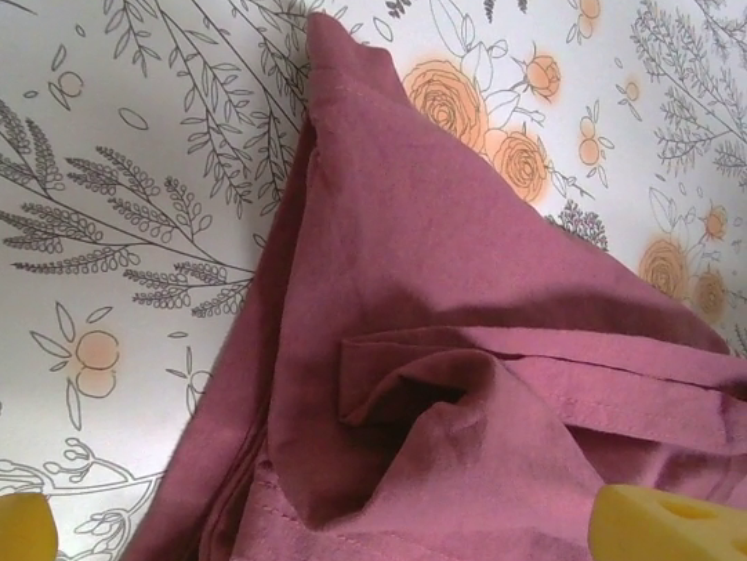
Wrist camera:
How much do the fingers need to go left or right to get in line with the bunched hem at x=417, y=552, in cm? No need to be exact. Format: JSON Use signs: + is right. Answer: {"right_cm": 3}
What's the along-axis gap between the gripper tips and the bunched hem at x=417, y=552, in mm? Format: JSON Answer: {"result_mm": 50}
